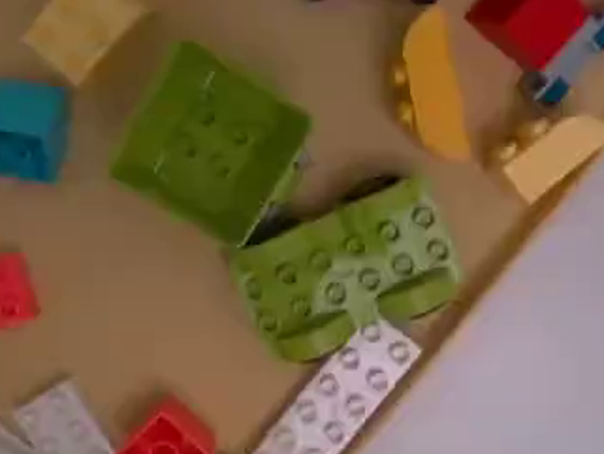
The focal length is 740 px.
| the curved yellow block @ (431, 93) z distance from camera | 304 mm. |
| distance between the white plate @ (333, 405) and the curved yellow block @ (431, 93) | 148 mm. |
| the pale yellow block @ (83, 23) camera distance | 313 mm. |
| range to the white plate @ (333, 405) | 341 mm. |
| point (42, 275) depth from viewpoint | 344 mm. |
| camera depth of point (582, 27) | 311 mm. |
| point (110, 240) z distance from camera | 342 mm. |
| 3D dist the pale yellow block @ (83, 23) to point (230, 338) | 155 mm. |
